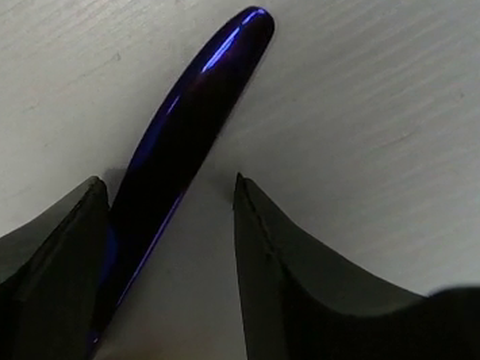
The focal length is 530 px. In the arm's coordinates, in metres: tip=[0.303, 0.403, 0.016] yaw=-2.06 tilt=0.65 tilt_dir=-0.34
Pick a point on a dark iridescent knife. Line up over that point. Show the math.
Dark iridescent knife: pixel (183, 131)
Where the gripper would land: (171, 193)
Gap right in the image ≈ 0.004 m
Gap up in the image ≈ 0.019 m
Image right, in the arm's axes = (cos(yaw), sin(yaw)) = (cos(-2.06), sin(-2.06)) = (-0.470, -0.883)
Image up, in the arm's axes = (-sin(yaw), cos(yaw)) = (0.883, -0.470)
Move = gap right * image right + gap up * image up = 0.004 * (-0.470, -0.883) + 0.019 * (0.883, -0.470) = (0.015, -0.012) m
Target = tip + move = (0.303, 0.403) + (0.015, -0.012) = (0.318, 0.391) m
Length of the move = sqrt(0.015^2 + (-0.012)^2) = 0.019 m
Lined up already (within 0.02 m)? 0.019 < 0.02, so yes
